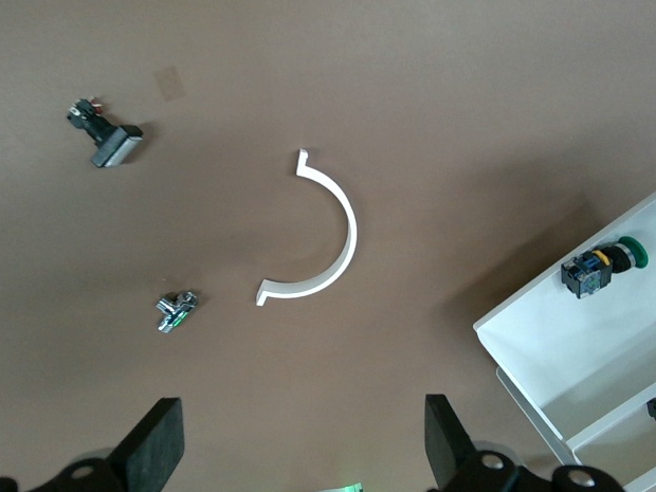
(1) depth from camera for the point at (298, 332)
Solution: 545 mm
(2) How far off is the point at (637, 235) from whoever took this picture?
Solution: 465 mm
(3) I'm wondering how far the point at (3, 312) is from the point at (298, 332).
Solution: 358 mm
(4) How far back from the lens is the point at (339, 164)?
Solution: 464 mm
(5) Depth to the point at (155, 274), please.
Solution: 494 mm
